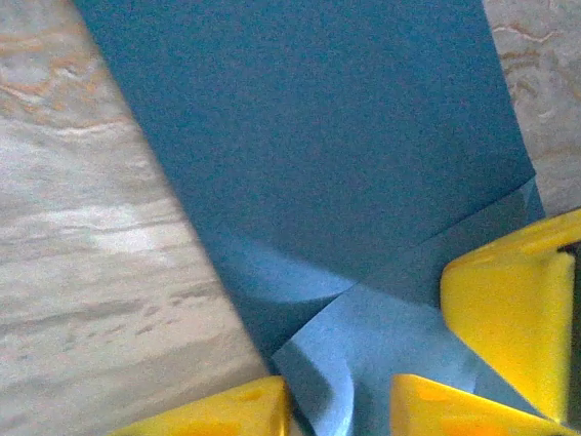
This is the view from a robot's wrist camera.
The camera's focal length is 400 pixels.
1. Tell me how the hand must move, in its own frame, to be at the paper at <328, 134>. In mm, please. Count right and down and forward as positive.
(-3, -54, 28)
